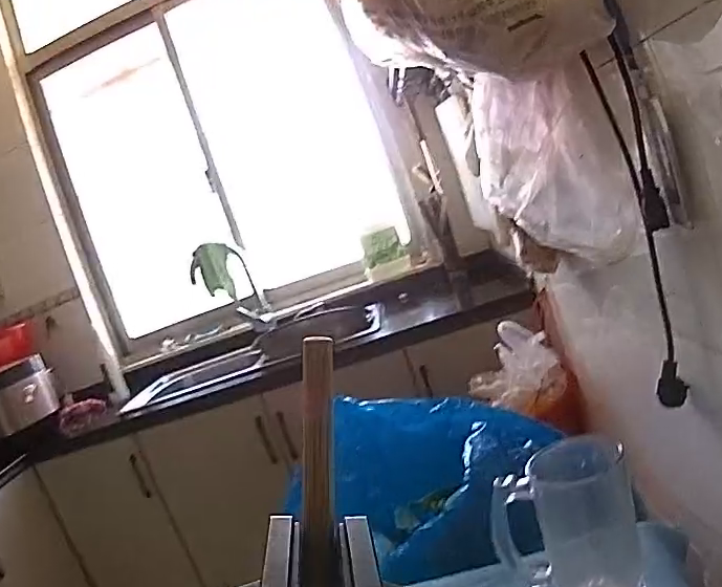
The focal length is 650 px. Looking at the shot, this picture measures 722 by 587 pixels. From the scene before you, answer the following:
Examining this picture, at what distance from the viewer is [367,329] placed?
5.393 ft

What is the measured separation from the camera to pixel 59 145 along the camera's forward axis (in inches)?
84.60

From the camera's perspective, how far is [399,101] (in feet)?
6.18

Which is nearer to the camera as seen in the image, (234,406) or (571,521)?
(571,521)

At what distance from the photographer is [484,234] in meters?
1.89

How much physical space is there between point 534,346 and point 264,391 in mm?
671

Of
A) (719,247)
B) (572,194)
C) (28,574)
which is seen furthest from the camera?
(28,574)

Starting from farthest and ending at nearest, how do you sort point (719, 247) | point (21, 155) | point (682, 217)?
point (21, 155)
point (682, 217)
point (719, 247)

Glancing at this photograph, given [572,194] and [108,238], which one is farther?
[108,238]

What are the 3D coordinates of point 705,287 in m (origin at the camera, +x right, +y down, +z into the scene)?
(0.328, -0.014, 0.551)

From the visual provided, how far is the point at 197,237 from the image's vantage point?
2.18 m

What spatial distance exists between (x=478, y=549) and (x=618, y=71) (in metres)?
0.52

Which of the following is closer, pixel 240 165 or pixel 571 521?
pixel 571 521

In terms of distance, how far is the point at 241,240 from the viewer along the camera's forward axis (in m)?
2.16

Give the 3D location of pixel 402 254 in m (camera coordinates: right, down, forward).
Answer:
(0.137, -0.128, 2.097)

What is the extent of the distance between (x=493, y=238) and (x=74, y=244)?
142.7 centimetres

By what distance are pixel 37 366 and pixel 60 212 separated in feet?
2.21

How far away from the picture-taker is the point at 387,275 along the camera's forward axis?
81.98 inches

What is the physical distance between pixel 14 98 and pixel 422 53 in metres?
1.99

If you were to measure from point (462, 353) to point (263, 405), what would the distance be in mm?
502

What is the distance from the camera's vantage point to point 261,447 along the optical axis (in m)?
1.57

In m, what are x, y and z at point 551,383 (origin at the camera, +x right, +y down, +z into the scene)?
(0.398, 0.179, 1.290)

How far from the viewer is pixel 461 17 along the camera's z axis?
52.3cm
